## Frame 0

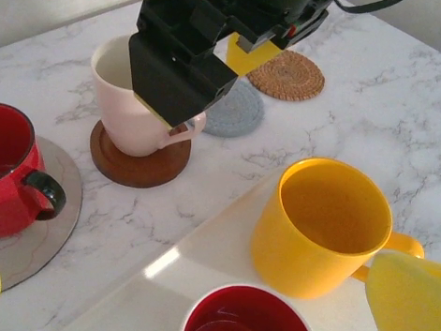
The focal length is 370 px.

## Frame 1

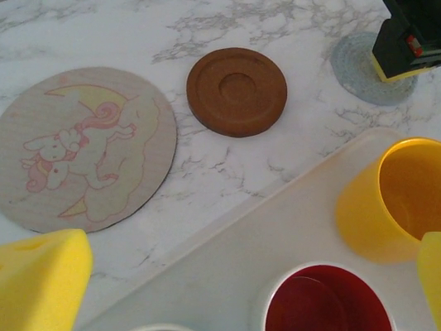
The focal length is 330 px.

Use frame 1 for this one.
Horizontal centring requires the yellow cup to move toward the left.
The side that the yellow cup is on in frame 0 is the right.
